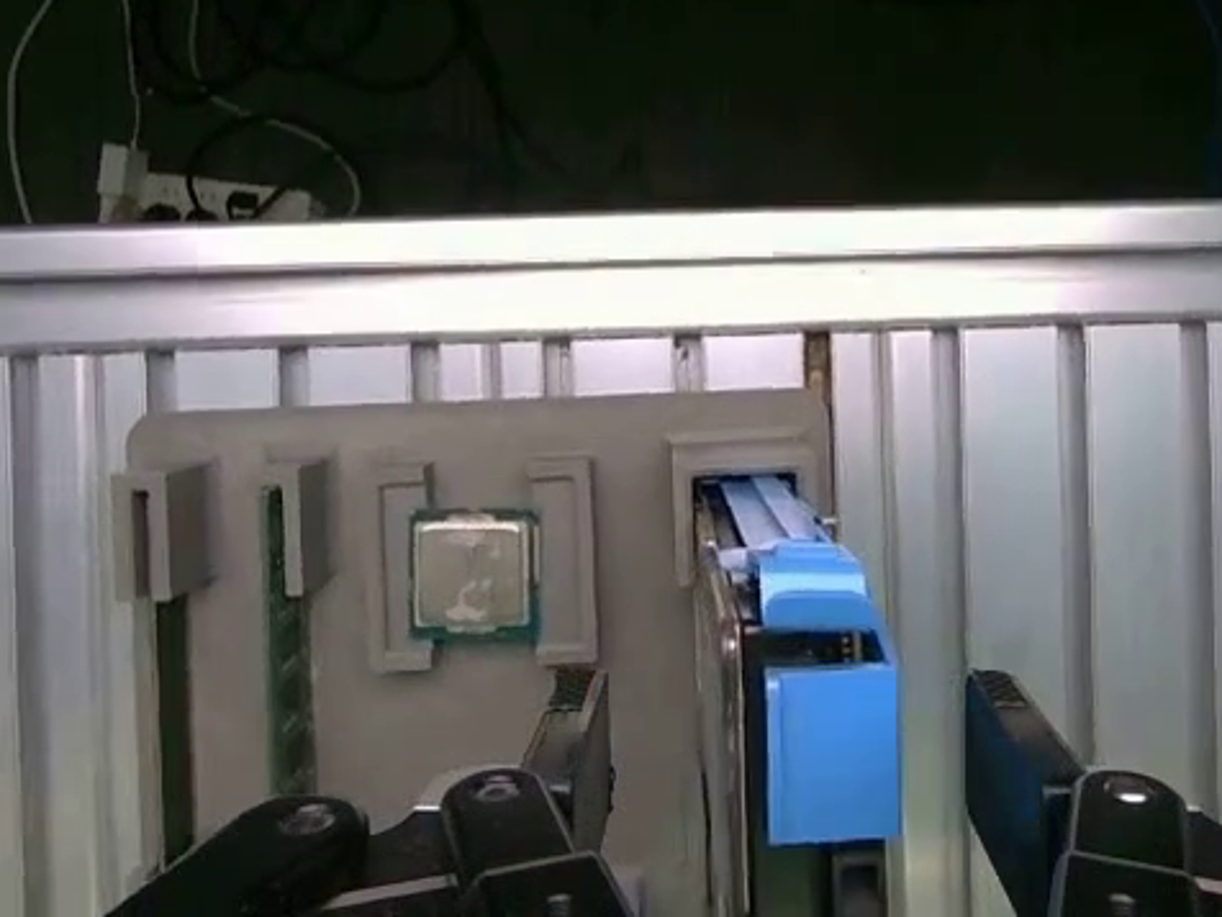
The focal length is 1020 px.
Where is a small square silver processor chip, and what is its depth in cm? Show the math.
Pixel: (471, 579)
Edge pixels: (409, 575), (537, 575)
Apparent size = 537 - 409 = 128 px
True size ≈ 3.6 cm
Depth = focal length × true size / apparent size = 1020 × 3.6 / 128 = 28.7 cm
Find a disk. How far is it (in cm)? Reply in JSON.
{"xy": [827, 748], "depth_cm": 15.3}
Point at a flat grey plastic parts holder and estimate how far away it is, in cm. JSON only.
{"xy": [632, 458], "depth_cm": 30.1}
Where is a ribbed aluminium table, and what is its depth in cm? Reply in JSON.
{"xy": [1195, 507], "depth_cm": 31.9}
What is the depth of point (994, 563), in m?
0.32
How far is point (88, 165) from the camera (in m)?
1.13
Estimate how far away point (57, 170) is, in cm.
112.9
